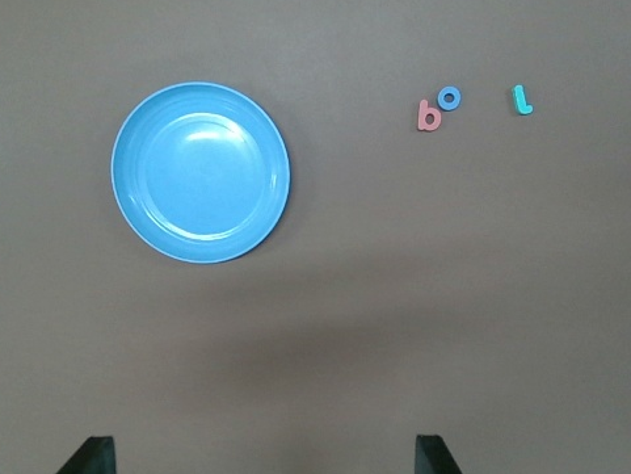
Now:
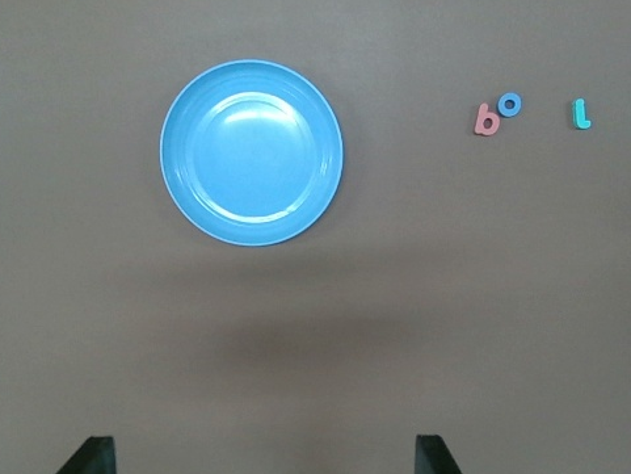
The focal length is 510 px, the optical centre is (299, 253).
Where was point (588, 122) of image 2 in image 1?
[529, 107]
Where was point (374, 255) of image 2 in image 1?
[334, 259]
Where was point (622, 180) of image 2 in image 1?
[572, 160]
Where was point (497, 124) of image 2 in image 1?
[439, 118]
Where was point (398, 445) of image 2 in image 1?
[381, 446]
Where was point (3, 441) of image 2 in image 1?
out of view
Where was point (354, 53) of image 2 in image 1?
[290, 64]
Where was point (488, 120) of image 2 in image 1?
[430, 115]
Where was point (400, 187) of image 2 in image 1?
[351, 190]
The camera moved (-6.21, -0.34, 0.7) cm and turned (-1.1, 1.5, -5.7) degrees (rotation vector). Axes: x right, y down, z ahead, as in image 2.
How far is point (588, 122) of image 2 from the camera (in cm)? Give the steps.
In image 1: (529, 107)
Lens distortion: small
Without the rotation = (529, 107) rotated by (1.1, -1.5, 5.7) degrees = (528, 121)
Disparity in x = 528 - 588 = -60 px
Pixels from centre = 528 - 299 = 229 px
Depth = (focal length * move right - pixels from centre * move ahead) / disparity = (510 * (-6.21) - 229 * 0.7) / (-60) = (-3167.1 - 160.3) / (-60) = -3327.4 / (-60) = 55.5 cm
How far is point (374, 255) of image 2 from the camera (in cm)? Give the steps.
In image 1: (334, 259)
Lens distortion: small
Without the rotation = (334, 259) rotated by (1.1, -1.5, 5.7) degrees = (320, 252)
Disparity in x = 320 - 374 = -54 px
Pixels from centre = 320 - 299 = 21 px
Depth = (focal length * move right - pixels from centre * move ahead) / disparity = (510 * (-6.21) - 21 * 0.7) / (-54) = (-3167.1 - 14.7) / (-54) = -3181.8 / (-54) = 58.9 cm
